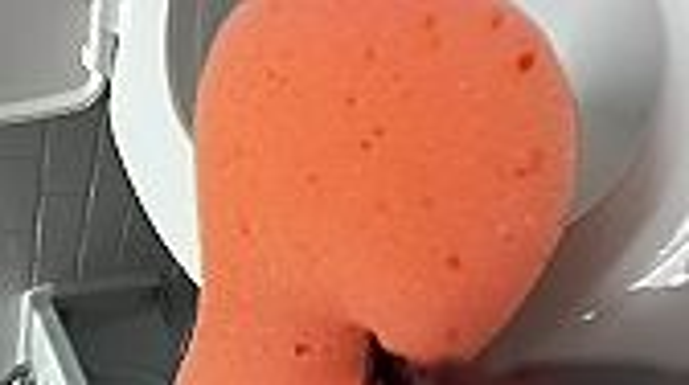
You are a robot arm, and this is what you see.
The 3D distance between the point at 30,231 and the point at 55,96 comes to 49.8 cm.
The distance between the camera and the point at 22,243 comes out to 69.3 cm.
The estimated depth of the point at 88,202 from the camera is 73.2 cm.
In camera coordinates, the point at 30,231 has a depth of 68.9 cm.
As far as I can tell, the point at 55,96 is 34.4 cm from the camera.
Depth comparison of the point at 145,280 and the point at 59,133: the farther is the point at 145,280.
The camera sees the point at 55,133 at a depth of 62.5 cm.
